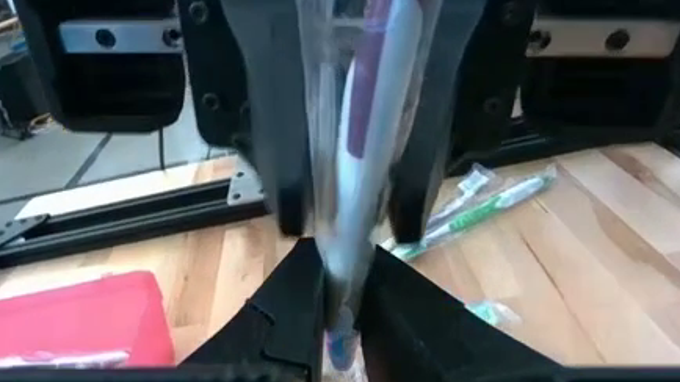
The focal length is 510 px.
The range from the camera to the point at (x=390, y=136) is 3.1 in.
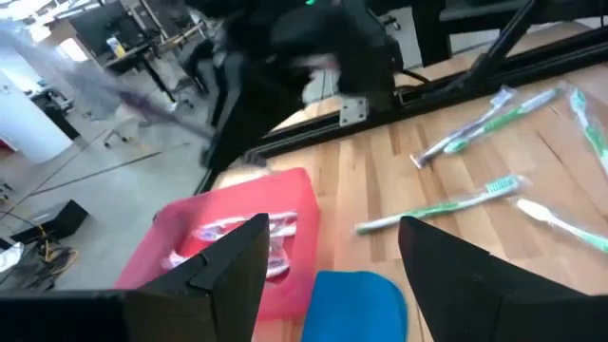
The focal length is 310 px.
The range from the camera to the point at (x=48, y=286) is 87.2 in.
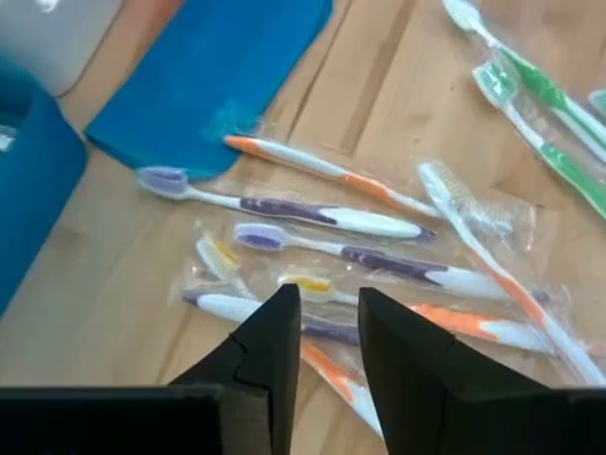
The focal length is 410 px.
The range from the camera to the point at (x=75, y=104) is 11.1 in.
